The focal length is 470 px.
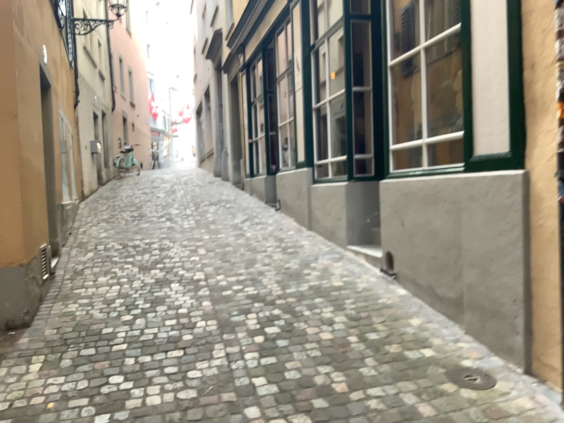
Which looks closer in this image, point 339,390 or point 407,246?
point 339,390

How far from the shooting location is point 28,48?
3.75 metres

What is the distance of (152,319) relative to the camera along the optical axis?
352 cm

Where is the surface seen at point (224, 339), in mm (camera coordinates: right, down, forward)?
(-352, 853, 3174)

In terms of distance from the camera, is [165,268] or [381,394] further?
[165,268]

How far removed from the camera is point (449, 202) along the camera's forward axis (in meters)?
3.34

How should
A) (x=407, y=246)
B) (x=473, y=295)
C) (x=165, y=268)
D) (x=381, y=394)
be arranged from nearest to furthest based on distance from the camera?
(x=381, y=394)
(x=473, y=295)
(x=407, y=246)
(x=165, y=268)

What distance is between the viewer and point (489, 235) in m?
2.93

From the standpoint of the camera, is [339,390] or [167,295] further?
[167,295]

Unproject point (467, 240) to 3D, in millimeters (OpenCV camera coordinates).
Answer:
(1258, 189, 3148)

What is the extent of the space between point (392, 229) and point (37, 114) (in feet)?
10.4

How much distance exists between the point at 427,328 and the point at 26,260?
3121 millimetres

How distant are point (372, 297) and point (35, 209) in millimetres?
2852

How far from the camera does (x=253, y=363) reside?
2.84 metres

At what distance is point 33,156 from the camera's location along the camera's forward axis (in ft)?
12.7

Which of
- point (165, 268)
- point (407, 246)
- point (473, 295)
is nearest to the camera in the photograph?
point (473, 295)

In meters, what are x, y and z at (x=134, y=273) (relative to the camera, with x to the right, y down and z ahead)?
(-1.39, 0.60, 4.62)

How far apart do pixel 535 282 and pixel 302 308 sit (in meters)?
1.65

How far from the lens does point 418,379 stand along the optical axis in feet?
8.63

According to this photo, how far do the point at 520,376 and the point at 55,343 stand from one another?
9.43 feet

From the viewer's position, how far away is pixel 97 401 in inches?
97.9

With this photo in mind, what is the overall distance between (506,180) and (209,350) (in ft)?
6.81

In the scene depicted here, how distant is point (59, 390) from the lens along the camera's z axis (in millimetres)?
2602
